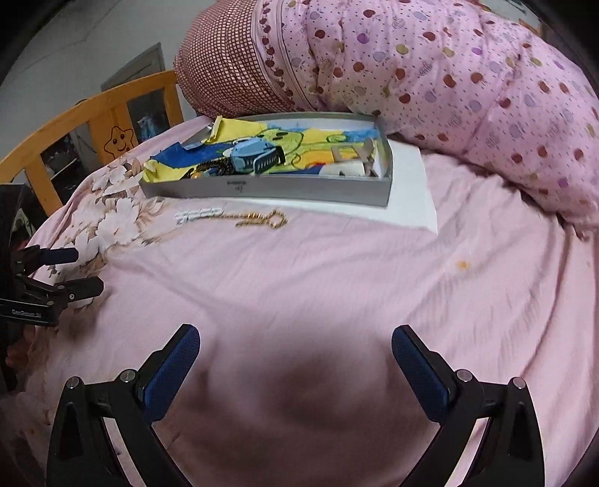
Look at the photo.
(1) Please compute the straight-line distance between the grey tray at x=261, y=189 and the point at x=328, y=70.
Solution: 28.0 centimetres.
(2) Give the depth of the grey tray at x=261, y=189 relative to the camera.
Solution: 24.1 centimetres.
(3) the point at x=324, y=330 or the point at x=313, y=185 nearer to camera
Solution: The point at x=324, y=330.
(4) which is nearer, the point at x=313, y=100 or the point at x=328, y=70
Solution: The point at x=328, y=70.
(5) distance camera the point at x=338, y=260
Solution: 17.8 centimetres.
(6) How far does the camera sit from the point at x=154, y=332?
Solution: 14.2 centimetres.
